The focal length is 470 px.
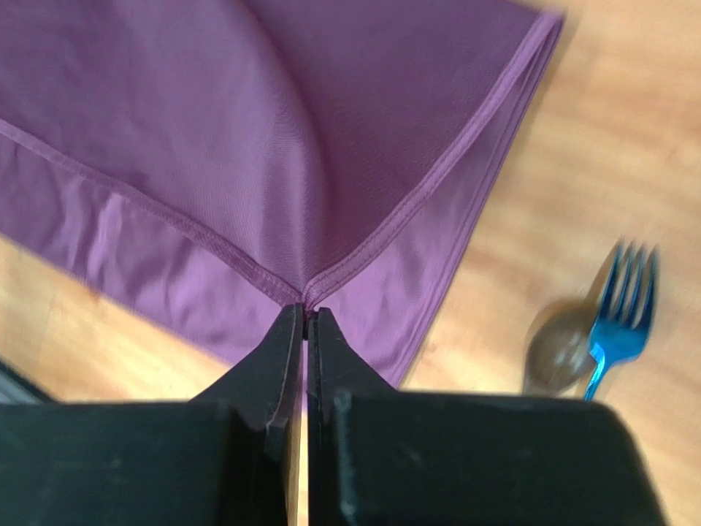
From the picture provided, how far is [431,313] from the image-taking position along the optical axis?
0.282m

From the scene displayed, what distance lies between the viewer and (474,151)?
0.856 ft

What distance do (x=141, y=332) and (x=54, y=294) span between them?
0.319ft

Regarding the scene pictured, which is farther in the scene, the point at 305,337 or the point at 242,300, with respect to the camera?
the point at 242,300

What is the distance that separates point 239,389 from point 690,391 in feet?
0.844

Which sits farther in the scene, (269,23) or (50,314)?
(50,314)

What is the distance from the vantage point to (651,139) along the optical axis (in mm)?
240

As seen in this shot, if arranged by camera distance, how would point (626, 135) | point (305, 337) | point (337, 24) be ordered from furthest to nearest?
point (337, 24) → point (626, 135) → point (305, 337)

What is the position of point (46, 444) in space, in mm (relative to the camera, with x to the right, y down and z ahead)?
(-21, 13, 30)

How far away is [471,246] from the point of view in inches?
10.71

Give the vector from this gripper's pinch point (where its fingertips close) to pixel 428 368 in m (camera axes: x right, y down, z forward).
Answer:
(0.062, 0.047, 0.141)

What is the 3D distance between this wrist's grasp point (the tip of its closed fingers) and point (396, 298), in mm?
143

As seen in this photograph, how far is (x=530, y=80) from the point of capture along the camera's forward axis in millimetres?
249

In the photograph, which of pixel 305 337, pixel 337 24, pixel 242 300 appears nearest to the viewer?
pixel 305 337

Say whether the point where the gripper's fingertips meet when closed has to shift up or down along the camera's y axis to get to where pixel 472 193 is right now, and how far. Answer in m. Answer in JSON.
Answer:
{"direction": "up", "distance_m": 0.054}

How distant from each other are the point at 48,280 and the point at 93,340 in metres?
0.067

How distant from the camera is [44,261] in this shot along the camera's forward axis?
37.9 cm

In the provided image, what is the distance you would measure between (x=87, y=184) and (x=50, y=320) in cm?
13.0

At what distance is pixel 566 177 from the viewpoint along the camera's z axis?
0.830ft

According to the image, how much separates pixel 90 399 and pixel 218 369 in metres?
0.141

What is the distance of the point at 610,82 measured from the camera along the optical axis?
241mm

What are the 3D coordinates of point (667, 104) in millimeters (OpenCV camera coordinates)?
(149, -75, 236)

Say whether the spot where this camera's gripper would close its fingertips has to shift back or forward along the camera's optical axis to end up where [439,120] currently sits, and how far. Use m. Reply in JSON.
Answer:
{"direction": "forward", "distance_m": 0.108}

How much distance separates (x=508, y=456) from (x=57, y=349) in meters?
0.450

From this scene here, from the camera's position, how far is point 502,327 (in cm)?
27.4

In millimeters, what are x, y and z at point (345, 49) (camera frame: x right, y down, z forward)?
(-4, -122, 268)

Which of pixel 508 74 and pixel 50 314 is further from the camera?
pixel 50 314
